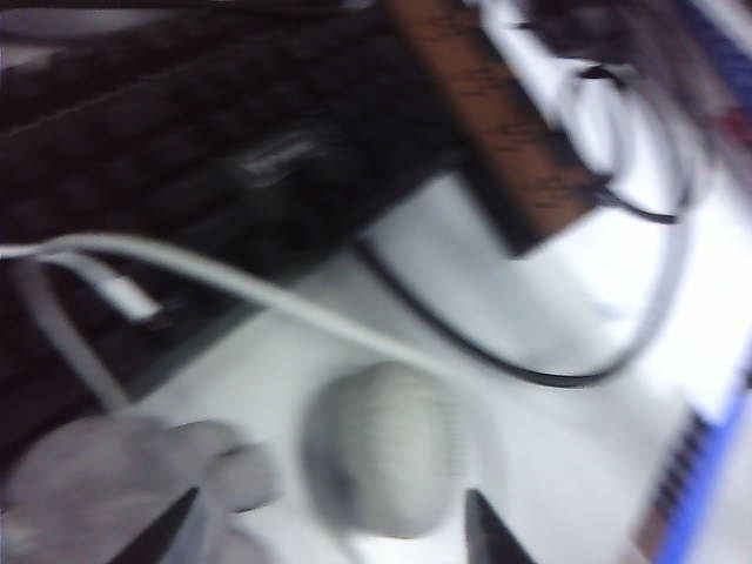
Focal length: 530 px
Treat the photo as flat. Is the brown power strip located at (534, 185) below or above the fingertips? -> above
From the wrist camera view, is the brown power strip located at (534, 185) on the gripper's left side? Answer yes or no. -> no
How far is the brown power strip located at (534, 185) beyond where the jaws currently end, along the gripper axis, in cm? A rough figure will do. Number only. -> 26
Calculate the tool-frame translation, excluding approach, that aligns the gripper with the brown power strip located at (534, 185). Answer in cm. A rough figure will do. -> right: 10 / down: 3
